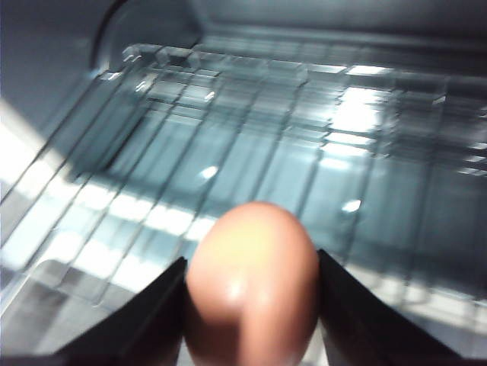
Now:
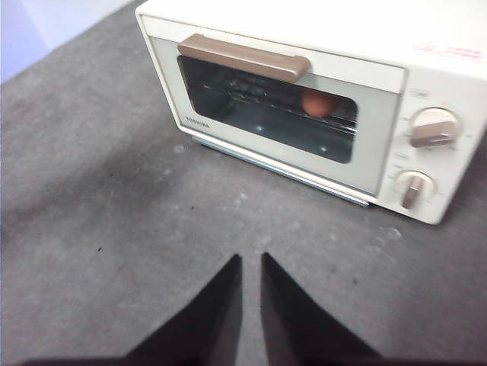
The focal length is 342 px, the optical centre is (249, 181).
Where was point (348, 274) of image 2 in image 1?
out of view
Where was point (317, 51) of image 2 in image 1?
out of view
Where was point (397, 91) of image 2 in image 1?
out of view
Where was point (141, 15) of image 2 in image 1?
out of view
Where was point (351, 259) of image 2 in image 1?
out of view
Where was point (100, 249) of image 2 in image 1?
out of view
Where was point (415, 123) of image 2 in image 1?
out of view
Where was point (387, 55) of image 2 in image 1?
out of view
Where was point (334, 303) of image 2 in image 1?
out of view
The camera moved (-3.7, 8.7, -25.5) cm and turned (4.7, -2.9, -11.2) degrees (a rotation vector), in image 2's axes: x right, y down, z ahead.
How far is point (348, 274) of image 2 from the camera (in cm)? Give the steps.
In image 1: out of view, so can't triangulate
Estimated depth ~ 36.2 cm
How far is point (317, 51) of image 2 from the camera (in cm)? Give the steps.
In image 1: out of view, so can't triangulate
Estimated depth ~ 29.0 cm
